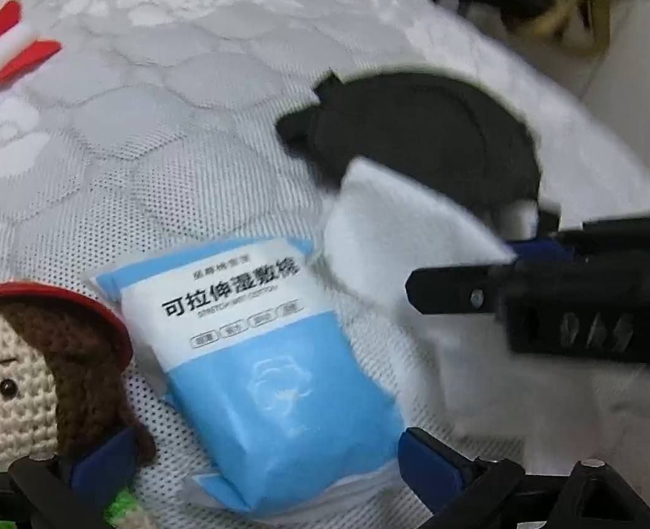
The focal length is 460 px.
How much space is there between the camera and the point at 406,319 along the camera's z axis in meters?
0.178

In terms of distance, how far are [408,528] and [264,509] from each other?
6.4cm

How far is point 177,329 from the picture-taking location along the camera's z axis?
0.126 meters

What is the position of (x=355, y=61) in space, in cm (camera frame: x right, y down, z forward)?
(2.5, -14.5, 30.9)

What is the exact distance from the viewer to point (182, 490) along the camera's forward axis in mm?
127

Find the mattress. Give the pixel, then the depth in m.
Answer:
(172, 115), 0.241 m

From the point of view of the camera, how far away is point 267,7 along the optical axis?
33.8cm

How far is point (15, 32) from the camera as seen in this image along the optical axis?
0.239 meters

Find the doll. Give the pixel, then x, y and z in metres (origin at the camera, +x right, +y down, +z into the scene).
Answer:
(16,369), at (-0.081, 0.026, 0.101)

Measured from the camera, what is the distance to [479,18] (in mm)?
989

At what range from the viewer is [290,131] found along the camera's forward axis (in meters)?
0.236

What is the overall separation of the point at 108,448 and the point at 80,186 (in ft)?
0.471

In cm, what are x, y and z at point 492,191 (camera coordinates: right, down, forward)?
(7.8, -3.5, 20.5)

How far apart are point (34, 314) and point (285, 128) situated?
6.52 inches

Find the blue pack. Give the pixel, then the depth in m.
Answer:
(258, 369), 0.124 m

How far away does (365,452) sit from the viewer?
0.124 metres

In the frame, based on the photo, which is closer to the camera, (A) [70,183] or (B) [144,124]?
(A) [70,183]

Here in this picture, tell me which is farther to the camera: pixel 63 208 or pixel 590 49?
pixel 590 49

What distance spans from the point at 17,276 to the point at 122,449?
0.107 m

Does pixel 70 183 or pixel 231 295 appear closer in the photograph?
pixel 231 295
